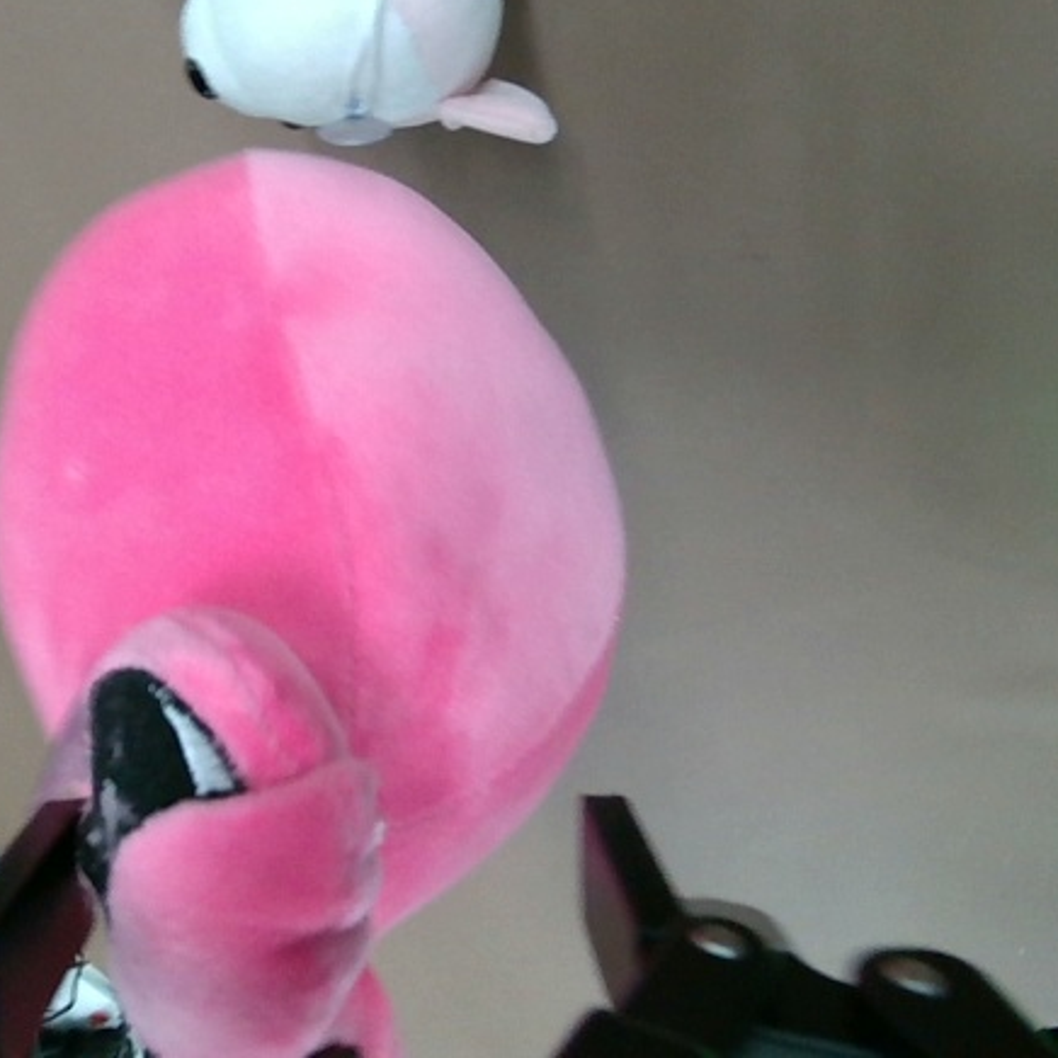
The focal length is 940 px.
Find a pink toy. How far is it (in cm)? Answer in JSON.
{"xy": [309, 549], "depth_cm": 15.3}
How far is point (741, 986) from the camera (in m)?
0.100
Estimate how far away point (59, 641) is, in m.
0.164
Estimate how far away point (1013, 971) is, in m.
0.918
